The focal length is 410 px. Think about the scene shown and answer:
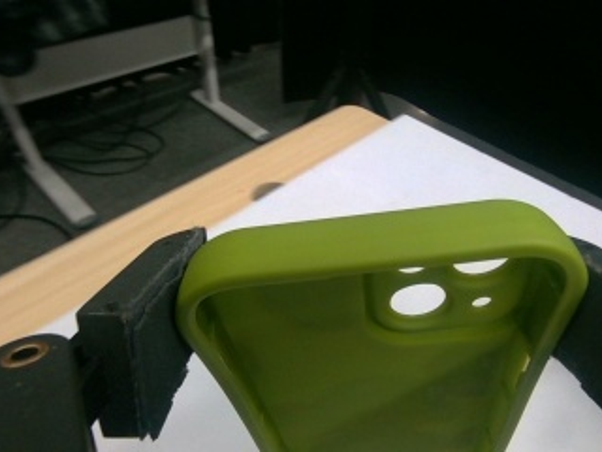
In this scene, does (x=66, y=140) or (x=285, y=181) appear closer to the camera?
(x=285, y=181)

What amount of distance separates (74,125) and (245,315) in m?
1.965

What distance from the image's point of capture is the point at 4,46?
2.677ft

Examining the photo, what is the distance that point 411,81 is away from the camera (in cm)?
145.8

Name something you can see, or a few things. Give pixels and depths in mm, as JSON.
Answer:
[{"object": "case", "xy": [386, 330], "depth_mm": 90}]

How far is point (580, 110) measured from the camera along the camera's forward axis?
0.891 metres

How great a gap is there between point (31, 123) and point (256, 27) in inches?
48.07

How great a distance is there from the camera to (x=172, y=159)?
5.353ft

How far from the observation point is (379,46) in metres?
1.582

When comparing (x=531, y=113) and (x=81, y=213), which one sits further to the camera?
(x=81, y=213)

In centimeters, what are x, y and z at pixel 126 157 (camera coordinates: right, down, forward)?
(-66.8, -26.6, 163.2)

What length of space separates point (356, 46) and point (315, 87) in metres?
0.234

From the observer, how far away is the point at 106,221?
1.390 metres

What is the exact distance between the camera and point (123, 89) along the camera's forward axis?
198.4 centimetres

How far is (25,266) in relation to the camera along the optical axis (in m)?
0.411

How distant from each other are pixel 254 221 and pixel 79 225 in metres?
1.130

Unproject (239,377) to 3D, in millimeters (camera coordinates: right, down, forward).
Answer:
(-13, 34, 93)
